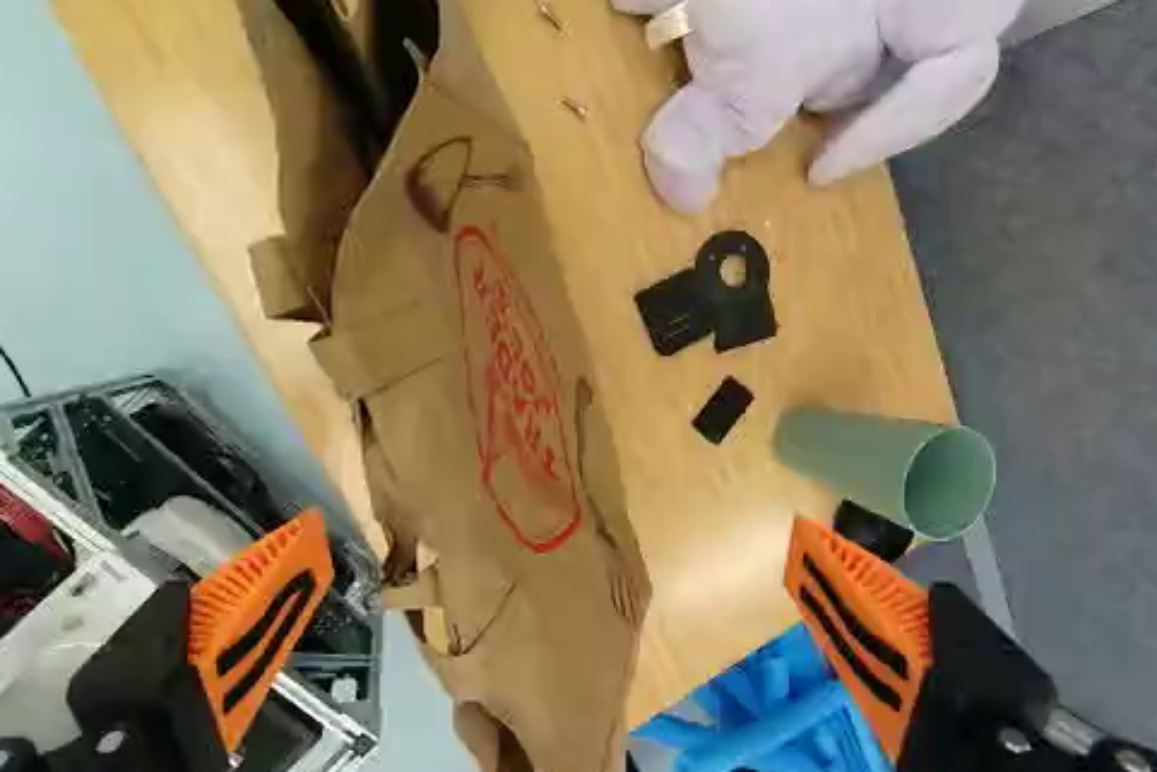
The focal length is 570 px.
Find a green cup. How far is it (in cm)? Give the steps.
Location: (847, 455)
Edges: (877, 511), (890, 420)
Apparent size = sqrt((890 - 877)^2 + (511 - 420)^2) = 92 px
True size ≈ 7.2 cm
Depth = focal length * true size / apparent size = 570 * 7.2 / 92 = 44.6 cm
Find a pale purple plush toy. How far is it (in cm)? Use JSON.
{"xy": [857, 1], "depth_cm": 39.3}
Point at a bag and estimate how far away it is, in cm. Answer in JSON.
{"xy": [429, 270], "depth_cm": 22.8}
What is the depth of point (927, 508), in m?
0.466
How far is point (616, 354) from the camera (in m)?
0.518
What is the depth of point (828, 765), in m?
1.314
